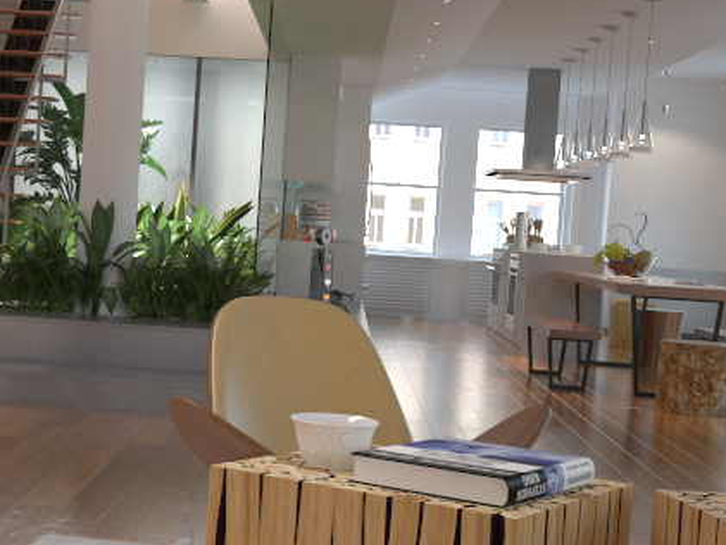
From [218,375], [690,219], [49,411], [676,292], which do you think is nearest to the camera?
[218,375]

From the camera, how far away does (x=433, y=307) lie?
1721cm

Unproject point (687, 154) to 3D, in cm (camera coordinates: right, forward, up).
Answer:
(339, 1666, 124)

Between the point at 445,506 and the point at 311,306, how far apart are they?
176 cm

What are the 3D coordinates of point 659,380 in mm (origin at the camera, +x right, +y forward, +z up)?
(1696, 9048, -625)

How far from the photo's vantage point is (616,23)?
37.2 feet

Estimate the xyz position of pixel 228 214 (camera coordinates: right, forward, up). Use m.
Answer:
(-0.99, 11.18, 0.42)

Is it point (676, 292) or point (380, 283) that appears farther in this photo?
point (380, 283)

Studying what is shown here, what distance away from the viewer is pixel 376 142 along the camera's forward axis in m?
17.3

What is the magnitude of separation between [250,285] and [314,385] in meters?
4.73

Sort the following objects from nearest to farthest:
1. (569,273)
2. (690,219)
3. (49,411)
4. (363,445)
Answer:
(363,445), (49,411), (569,273), (690,219)

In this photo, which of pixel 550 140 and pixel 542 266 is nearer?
pixel 542 266

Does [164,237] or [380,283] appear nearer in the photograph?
[164,237]

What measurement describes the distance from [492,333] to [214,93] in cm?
388

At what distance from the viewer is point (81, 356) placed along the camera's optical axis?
775 cm

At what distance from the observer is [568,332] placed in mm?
9692

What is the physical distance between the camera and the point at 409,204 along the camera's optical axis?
1727 centimetres

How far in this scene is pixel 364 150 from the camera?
14.6 metres

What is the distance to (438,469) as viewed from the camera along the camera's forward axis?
2402mm

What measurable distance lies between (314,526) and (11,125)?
8.04m

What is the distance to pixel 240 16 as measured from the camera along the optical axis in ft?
41.3

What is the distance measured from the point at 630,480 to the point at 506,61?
8309 millimetres

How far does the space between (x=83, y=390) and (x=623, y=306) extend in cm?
799
